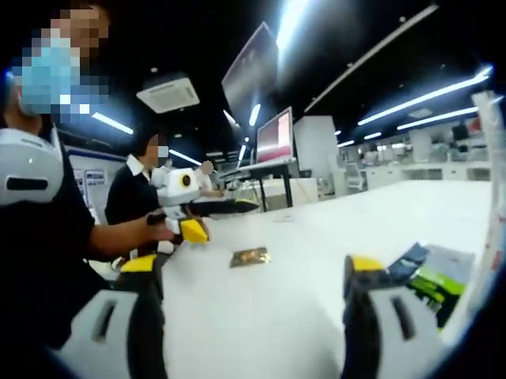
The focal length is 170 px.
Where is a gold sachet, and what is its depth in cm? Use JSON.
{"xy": [250, 257], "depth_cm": 26.0}
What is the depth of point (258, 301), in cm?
14.7
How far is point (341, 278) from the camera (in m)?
0.155
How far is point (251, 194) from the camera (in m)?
1.916
